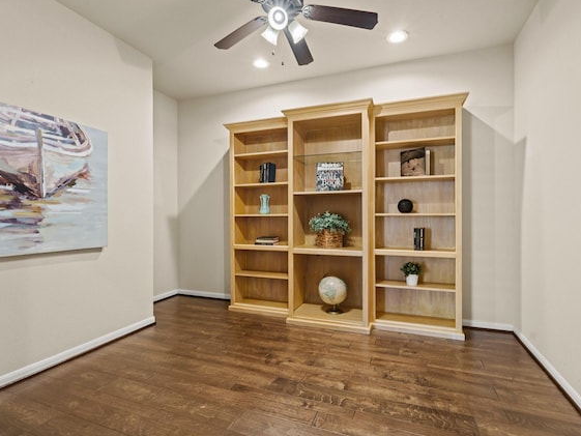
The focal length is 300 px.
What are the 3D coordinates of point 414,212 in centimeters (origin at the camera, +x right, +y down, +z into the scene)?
(128, -5, 301)

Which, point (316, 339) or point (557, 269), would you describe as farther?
point (316, 339)

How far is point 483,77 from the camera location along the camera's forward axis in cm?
286

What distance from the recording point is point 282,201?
371 centimetres

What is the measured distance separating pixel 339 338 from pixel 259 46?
2901 mm

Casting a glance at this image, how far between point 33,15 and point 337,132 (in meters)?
2.66

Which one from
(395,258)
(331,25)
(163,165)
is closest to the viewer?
(331,25)

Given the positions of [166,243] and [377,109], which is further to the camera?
[166,243]

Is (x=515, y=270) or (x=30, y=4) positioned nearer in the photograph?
(x=30, y=4)

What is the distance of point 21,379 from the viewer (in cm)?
215

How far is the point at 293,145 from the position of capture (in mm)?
3213

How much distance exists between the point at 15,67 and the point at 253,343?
8.80 ft

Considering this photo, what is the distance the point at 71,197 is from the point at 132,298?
1114 millimetres

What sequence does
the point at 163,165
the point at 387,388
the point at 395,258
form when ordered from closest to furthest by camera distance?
the point at 387,388 < the point at 395,258 < the point at 163,165

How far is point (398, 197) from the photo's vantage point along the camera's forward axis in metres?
3.12

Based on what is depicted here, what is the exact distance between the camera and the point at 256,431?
158cm

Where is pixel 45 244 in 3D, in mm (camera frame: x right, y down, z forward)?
(-1768, 194, 2267)

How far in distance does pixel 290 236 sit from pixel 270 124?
1.30 meters

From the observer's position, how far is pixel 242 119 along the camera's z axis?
3.97 meters

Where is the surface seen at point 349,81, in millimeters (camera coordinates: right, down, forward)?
(685, -1571, 3400)

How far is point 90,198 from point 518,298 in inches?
154

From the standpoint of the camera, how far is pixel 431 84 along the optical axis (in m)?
3.05

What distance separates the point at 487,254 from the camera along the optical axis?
9.36 ft
